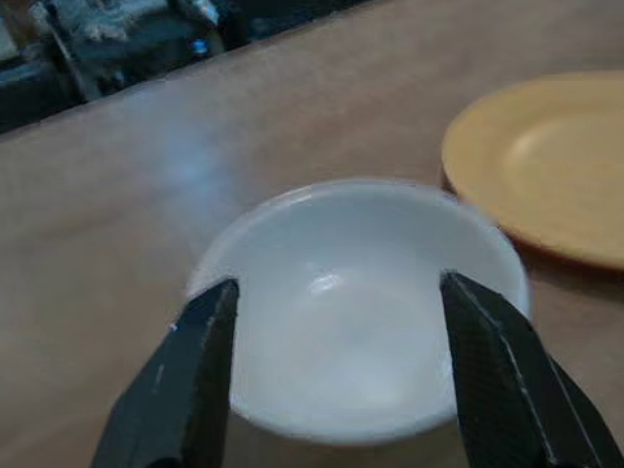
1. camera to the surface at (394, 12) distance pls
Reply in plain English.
The surface at (394, 12) sits about 0.635 metres away.
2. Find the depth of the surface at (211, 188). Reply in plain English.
Close to 0.394 metres.
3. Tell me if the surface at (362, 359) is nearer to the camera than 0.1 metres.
No.
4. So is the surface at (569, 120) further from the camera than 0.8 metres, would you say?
No.
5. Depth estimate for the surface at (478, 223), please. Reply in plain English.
0.250 metres, roughly.
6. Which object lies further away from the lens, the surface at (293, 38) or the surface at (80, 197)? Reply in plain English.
Farther: the surface at (293, 38)
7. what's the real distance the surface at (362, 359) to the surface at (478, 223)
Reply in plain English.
That's roughly 0.082 metres.
